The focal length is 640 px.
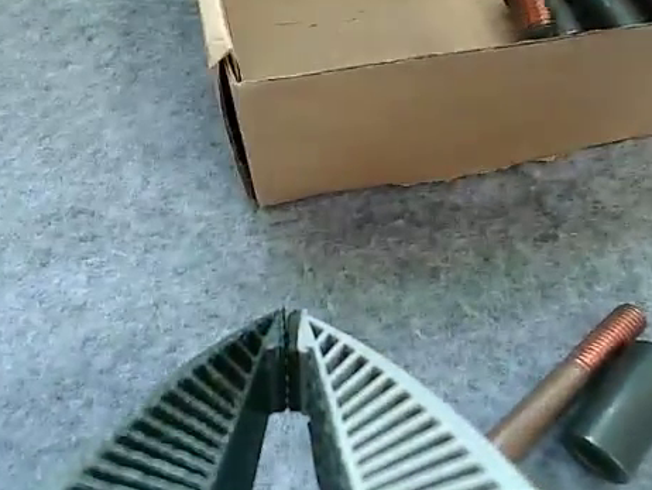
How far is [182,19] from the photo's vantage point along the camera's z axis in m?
0.254

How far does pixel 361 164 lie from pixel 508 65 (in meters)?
0.051

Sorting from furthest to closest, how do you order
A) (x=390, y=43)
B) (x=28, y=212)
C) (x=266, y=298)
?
1. (x=390, y=43)
2. (x=28, y=212)
3. (x=266, y=298)

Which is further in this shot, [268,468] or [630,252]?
[630,252]

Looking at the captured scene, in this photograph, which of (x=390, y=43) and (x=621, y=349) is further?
(x=390, y=43)

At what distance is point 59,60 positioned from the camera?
0.246 metres

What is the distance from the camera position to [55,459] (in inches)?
6.66

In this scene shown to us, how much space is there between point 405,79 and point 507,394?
8.8 centimetres

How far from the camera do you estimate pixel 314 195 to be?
0.205m

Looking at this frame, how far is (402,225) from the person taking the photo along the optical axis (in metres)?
0.201

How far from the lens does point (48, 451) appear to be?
0.170 metres

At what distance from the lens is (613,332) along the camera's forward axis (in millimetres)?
174

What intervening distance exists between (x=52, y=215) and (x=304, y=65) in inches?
4.10

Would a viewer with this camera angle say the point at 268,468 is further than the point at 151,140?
No

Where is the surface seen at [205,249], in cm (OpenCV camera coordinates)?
(-3.8, 0.1, 20.0)

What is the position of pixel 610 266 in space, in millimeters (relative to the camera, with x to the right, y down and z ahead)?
(85, 6, 191)

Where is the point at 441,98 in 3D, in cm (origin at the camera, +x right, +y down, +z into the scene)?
(3.1, -3.9, 16.9)

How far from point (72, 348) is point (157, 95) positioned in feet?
0.326

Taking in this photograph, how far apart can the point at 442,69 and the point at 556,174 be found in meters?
0.070

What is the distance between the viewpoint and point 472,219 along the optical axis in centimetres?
20.1

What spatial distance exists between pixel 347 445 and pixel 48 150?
17.7 centimetres

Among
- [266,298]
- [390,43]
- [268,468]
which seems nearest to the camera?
[268,468]

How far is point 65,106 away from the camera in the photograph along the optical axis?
9.21 inches
